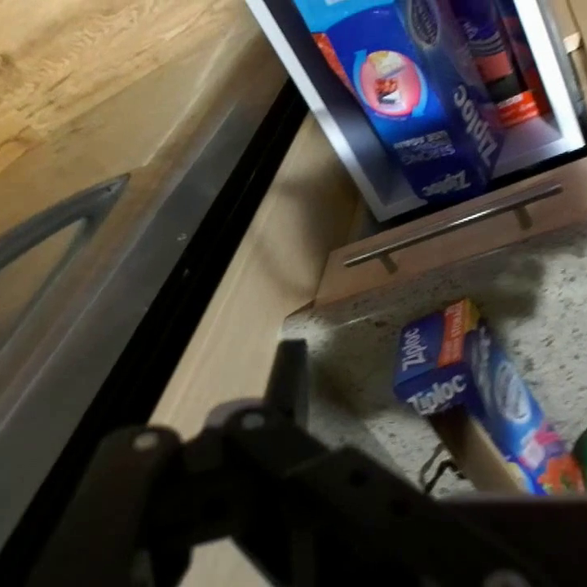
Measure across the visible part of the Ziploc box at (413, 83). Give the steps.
Actual size ~ 12.2 cm
Edges: (364, 109), (469, 54)
Size in pixels = sqrt((469 - 364)**2 + (109 - 54)**2) = 119 px
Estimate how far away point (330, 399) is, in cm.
55.2
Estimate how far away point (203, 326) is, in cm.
46.2
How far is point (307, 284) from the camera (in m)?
0.597
